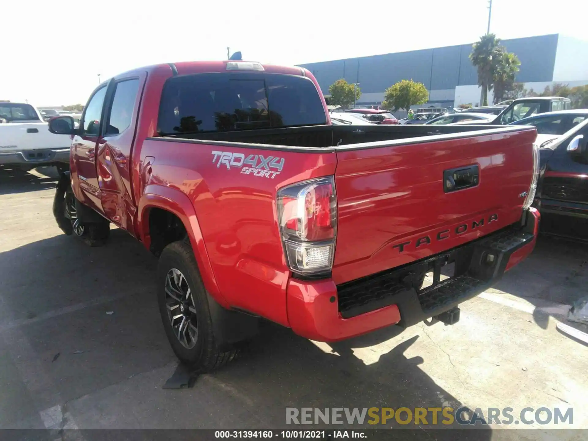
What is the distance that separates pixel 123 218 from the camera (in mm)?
3852

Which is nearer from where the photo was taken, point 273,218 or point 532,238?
point 273,218

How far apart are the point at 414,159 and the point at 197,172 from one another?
1218 mm

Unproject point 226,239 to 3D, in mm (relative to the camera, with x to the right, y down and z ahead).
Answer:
(-370, 104, 2318)

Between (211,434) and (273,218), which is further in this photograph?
(211,434)

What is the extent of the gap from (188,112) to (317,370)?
88.6 inches

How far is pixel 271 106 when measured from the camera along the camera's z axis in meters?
3.93

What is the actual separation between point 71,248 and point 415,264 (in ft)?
16.4

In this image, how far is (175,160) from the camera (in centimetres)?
273

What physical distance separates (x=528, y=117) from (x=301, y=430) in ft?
24.6

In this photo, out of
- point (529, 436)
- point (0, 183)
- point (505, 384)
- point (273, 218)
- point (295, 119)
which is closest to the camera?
point (273, 218)

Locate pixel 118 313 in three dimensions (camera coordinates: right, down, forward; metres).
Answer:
(-1.63, 0.86, 3.94)

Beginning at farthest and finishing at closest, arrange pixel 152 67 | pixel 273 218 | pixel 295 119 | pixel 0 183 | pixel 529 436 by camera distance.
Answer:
pixel 0 183
pixel 295 119
pixel 152 67
pixel 529 436
pixel 273 218

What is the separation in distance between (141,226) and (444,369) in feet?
8.15

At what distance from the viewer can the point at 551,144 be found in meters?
4.93

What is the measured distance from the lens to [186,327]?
297 cm

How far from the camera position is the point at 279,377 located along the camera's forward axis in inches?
116

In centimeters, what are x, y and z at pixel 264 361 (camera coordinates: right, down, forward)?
(-22, 104, 313)

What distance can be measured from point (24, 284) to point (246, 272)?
11.9 feet

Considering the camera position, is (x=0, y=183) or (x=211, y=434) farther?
(x=0, y=183)

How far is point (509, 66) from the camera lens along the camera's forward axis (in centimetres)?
5022

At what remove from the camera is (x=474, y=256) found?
9.09ft

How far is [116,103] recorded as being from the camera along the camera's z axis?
402cm
